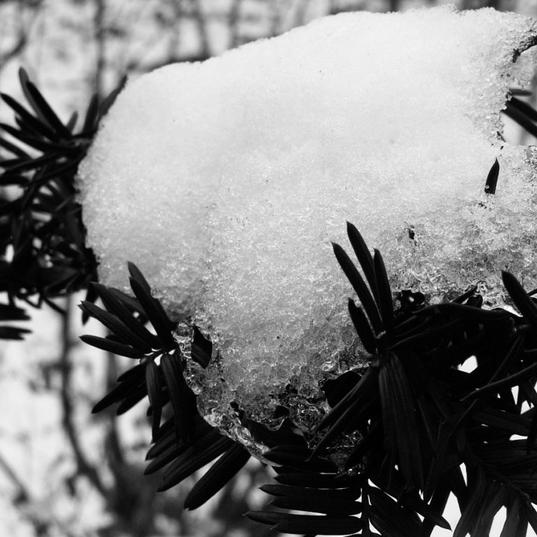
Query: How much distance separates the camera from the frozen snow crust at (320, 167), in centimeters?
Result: 22.6 cm
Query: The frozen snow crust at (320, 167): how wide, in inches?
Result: 4.1 in
